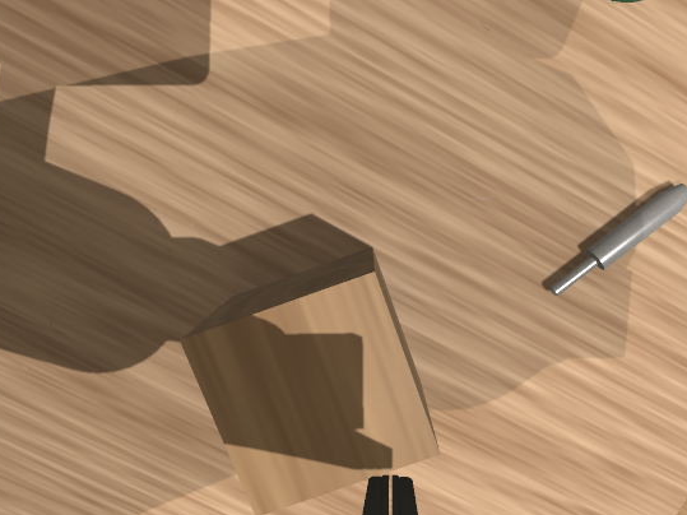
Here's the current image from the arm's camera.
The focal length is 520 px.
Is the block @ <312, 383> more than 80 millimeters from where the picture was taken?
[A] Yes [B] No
[A]
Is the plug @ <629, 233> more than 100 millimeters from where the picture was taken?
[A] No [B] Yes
[B]
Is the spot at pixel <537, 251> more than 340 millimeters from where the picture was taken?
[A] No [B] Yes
[A]
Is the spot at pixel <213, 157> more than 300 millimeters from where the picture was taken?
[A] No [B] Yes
[A]
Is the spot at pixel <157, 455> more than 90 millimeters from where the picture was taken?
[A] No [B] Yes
[B]
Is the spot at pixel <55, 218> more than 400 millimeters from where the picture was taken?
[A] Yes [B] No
[B]
